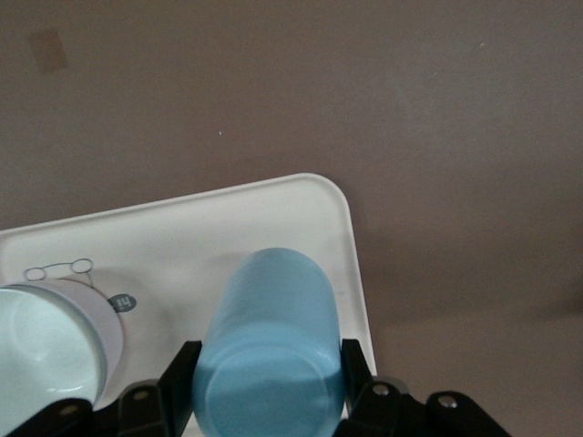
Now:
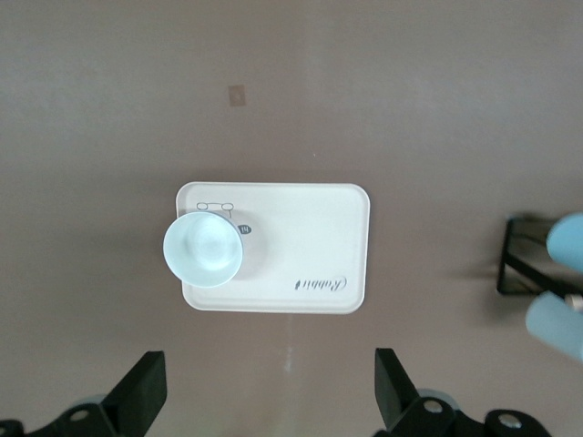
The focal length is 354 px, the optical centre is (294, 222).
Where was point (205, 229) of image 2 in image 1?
[40, 320]
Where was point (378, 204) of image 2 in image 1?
[365, 202]
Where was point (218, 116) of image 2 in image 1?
[22, 97]
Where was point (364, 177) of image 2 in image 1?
[326, 159]
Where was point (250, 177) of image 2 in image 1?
[109, 200]
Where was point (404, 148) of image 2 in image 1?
[389, 85]
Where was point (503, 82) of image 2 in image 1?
out of view
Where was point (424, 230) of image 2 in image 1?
[464, 235]
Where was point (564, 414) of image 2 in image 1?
out of view
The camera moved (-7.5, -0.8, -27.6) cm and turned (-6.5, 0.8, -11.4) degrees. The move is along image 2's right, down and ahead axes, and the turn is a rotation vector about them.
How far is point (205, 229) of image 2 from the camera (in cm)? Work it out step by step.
Match in image 1: (40, 320)
Lens distortion: small
Without the rotation = (40, 320) rotated by (6.5, -0.8, 11.4) degrees = (26, 227)
Disparity in x = 26 − 205 = -179 px
Pixels from centre = 26 − 294 = -268 px
Depth = (focal length × move right − pixels from centre × move ahead) ÷ disparity = (354 × (-7.5) − (-268) × (-27.6)) ÷ (-179) = (-2655 − 7396.8) ÷ (-179) = -10051.8 ÷ (-179) = 56.2 cm
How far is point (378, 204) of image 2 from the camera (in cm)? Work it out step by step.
Match in image 1: (365, 202)
Lens distortion: small
Without the rotation = (365, 202) rotated by (6.5, -0.8, 11.4) degrees = (367, 176)
Disparity in y = 176 − 204 = -28 px
Pixels from centre = 176 − 222 = -46 px
Depth = (focal length × move down − pixels from centre × move ahead) ÷ disparity = (354 × (-0.8) − (-46) × (-27.6)) ÷ (-28) = (-283.2 − 1269.6) ÷ (-28) = -1552.8 ÷ (-28) = 55.5 cm
